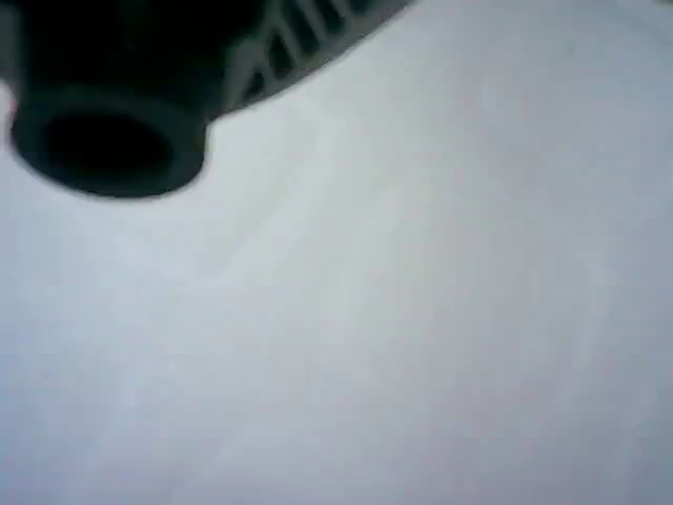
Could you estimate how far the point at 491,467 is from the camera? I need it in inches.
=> 10.6 inches
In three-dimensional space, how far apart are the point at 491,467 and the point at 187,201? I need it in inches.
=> 8.6 inches
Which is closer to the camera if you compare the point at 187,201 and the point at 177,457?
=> The point at 187,201
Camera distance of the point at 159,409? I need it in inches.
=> 10.1 inches
